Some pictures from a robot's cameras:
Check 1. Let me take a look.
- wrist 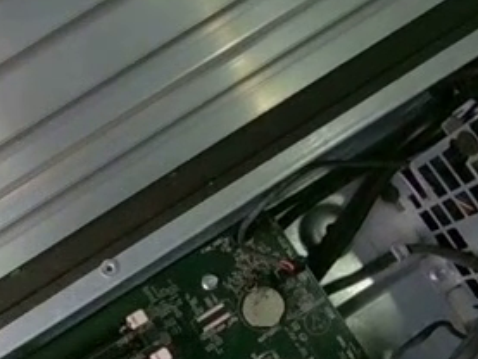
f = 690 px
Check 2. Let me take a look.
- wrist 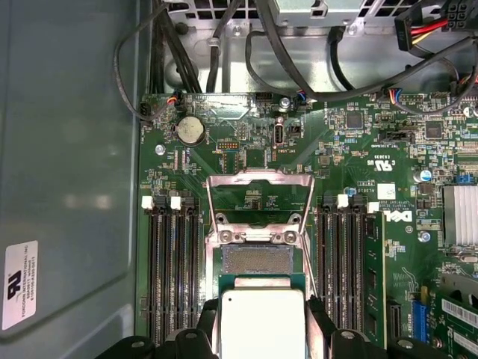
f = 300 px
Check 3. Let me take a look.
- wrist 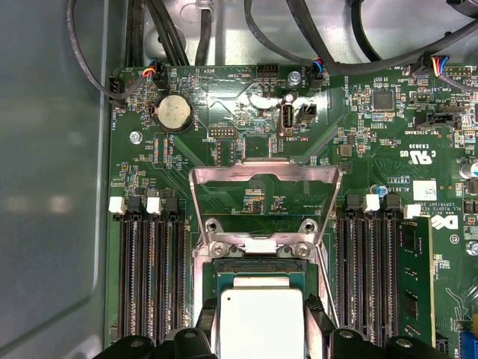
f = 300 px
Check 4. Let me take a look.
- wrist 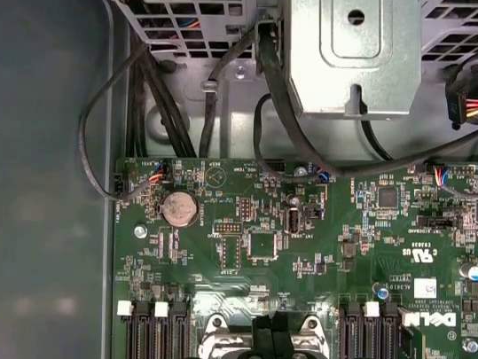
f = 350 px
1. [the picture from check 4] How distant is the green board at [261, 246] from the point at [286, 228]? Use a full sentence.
The 3D distance between the point at [286, 228] and the green board at [261, 246] comes to 18mm.
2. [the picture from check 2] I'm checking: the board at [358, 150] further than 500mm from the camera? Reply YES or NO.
NO
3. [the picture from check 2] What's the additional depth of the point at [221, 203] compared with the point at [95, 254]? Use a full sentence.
From the viewpoint, the point at [221, 203] is farther than the point at [95, 254] by approximately 54mm.
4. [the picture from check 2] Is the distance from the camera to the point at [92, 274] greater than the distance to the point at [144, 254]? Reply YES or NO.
NO
